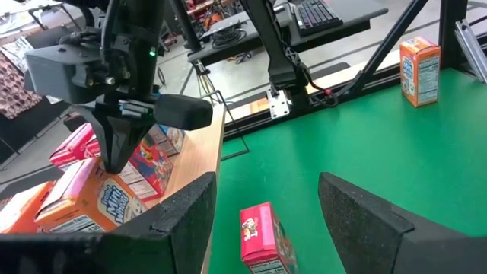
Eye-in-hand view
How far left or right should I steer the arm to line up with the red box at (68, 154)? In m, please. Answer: 0.244 metres to the left
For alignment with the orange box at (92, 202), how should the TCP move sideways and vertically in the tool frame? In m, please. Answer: 0.159 metres to the left / 0.083 metres down
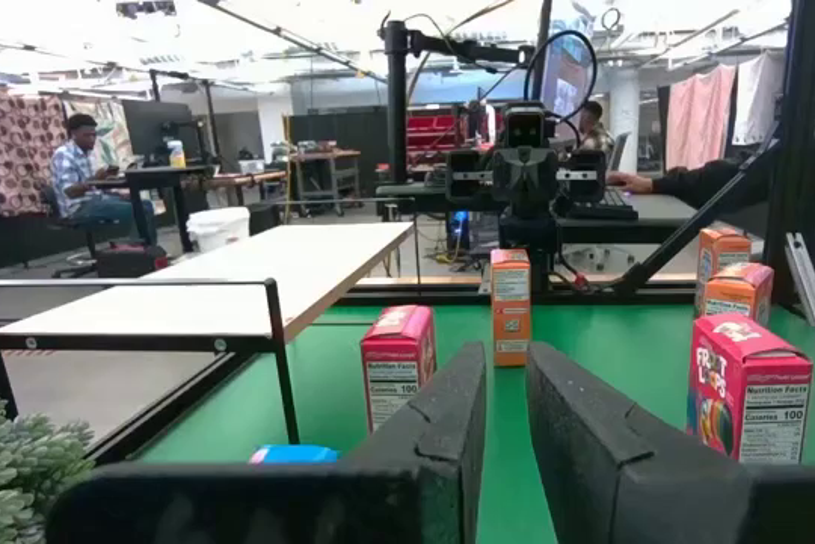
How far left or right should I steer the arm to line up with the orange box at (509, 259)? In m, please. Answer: 0.041 metres to the right
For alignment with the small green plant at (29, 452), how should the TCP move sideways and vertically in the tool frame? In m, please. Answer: 0.234 metres to the left / 0.116 metres down
